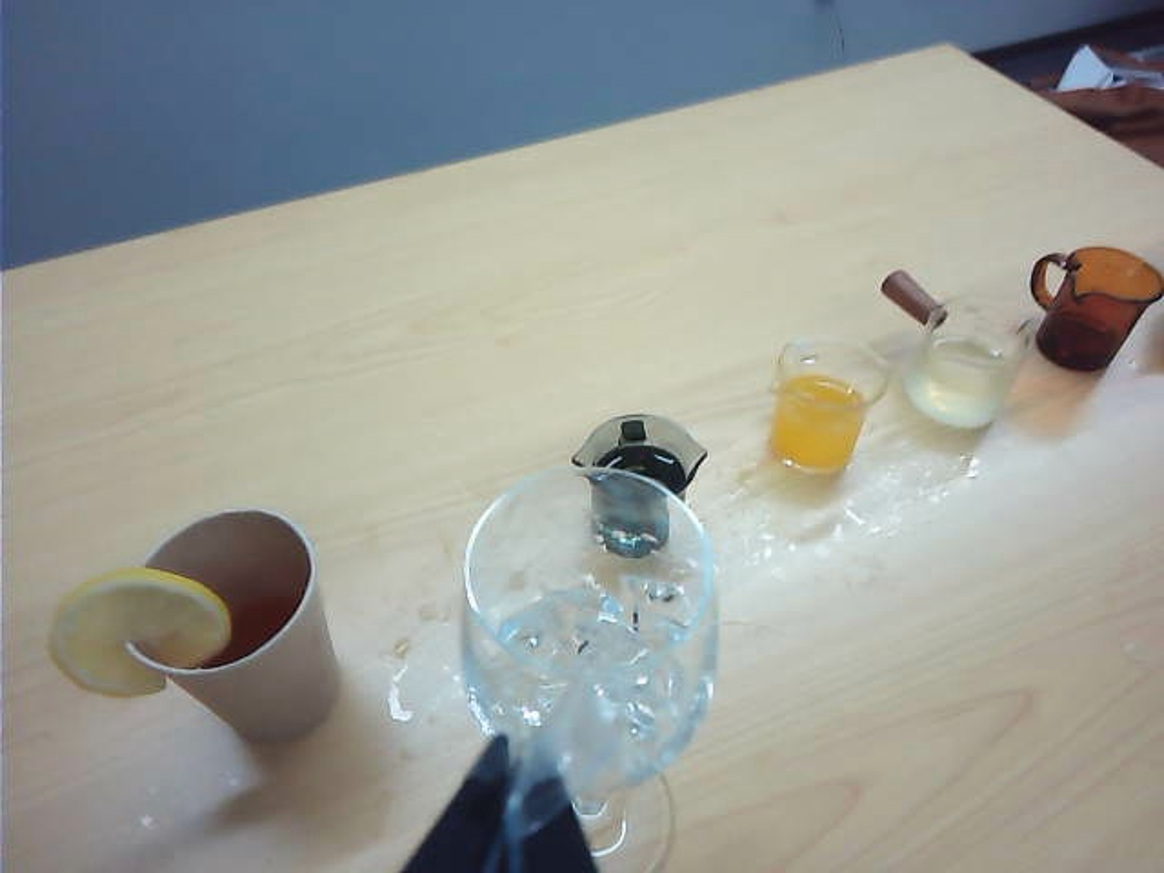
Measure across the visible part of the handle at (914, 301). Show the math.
Real size ≈ 3.8 cm
Opposite edges: (889, 277), (930, 316)
Size in pixels = √((930 − 889)² + (316 − 277)²) = 57 px
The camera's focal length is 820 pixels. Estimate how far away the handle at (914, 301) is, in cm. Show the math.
Distance = focal length × real size ÷ size in pixels = 820 × 3.8 ÷ 57 = 54.7 cm
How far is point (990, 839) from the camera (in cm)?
35.8
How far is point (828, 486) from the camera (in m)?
0.49
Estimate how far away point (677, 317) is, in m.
0.59
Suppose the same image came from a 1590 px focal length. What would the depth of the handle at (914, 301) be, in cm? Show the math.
Distance = focal length × real size ÷ size in pixels = 1590 × 3.8 ÷ 57 = 106.0 cm
